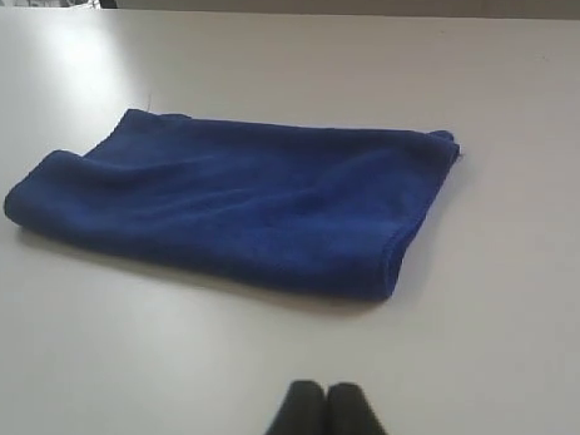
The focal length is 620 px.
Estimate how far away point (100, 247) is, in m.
0.42
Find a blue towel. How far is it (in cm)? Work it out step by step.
Position in the image: (237, 204)
Opposite edges: (11, 189), (425, 217)
Size in the image = sqrt((425 - 11)^2 + (217 - 189)^2) = 415 px
Real size: about 29.7 cm
Depth = focal length * real size / size in the image = 620 * 29.7 / 415 = 44.4 cm
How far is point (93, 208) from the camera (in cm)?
44.3
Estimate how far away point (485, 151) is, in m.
0.45
